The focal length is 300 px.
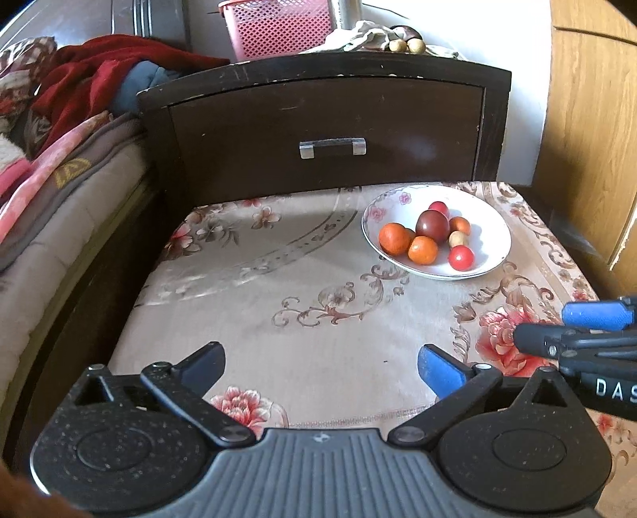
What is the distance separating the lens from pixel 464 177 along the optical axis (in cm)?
42.4

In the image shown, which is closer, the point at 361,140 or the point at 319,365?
the point at 319,365

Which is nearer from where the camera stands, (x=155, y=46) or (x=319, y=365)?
(x=319, y=365)

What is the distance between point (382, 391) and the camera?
0.234 meters

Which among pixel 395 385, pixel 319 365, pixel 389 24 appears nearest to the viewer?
pixel 395 385

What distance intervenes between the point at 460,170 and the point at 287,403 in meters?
0.417

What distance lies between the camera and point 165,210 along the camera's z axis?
1.438 ft

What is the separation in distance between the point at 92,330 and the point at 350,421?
292 millimetres

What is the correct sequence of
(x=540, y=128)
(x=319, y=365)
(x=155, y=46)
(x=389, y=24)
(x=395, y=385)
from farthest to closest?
(x=540, y=128) > (x=389, y=24) > (x=155, y=46) > (x=319, y=365) > (x=395, y=385)

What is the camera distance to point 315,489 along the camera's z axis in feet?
0.143

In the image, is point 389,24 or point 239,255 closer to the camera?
point 239,255

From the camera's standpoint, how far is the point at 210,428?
0.061 meters

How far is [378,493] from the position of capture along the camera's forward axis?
4.2cm

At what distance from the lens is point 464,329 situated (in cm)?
26.4

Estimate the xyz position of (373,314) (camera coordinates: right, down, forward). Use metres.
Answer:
(0.052, 0.039, 0.293)

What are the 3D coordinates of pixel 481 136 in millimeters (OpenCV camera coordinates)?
(249, -215, 372)

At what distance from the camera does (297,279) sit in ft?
1.103

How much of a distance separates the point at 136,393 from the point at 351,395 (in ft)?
0.622

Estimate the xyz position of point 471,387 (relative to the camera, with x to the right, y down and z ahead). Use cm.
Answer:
(4.6, 3.4, 7.8)

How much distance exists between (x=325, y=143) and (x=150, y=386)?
1.238 feet

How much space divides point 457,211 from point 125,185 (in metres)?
0.479

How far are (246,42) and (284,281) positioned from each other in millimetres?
486

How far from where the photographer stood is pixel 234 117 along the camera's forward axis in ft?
1.173
